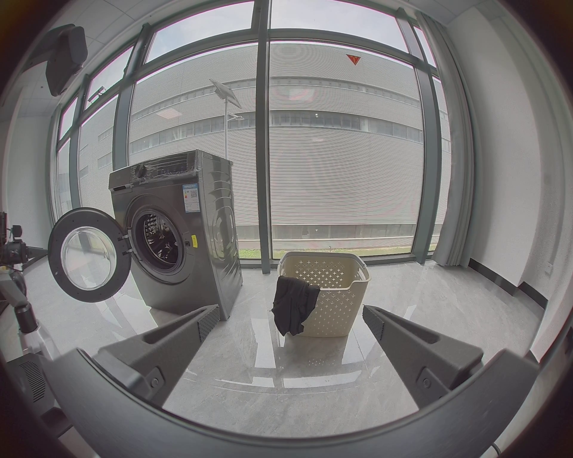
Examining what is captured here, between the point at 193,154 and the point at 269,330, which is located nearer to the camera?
the point at 193,154

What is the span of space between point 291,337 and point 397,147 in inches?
62.43

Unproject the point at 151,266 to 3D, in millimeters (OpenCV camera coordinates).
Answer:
(-702, 196, 636)

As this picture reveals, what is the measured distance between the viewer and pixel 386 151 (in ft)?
3.509

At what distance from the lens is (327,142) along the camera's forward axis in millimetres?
1058

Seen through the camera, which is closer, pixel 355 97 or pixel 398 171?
pixel 355 97

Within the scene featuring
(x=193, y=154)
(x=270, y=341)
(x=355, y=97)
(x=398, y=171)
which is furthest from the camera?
(x=398, y=171)

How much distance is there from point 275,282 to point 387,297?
0.800m

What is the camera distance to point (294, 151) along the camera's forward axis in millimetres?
1078

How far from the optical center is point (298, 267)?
0.814 meters

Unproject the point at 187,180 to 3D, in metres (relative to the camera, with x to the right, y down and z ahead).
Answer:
(-0.377, -0.183, 0.514)

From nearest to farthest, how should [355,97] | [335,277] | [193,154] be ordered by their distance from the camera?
[193,154] < [335,277] < [355,97]

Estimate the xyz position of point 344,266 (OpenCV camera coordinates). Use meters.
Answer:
(0.302, 0.198, 0.770)

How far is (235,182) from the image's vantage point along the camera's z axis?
1139 millimetres

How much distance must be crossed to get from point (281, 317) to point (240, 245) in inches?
34.62

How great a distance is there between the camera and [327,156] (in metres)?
1.090

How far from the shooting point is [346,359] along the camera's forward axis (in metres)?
0.522

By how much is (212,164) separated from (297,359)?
92.8 cm

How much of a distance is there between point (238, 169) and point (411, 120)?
158.4cm

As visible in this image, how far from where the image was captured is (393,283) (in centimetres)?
100.6

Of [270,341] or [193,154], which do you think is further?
[270,341]

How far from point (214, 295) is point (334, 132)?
1.318m

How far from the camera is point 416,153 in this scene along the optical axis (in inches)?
41.76
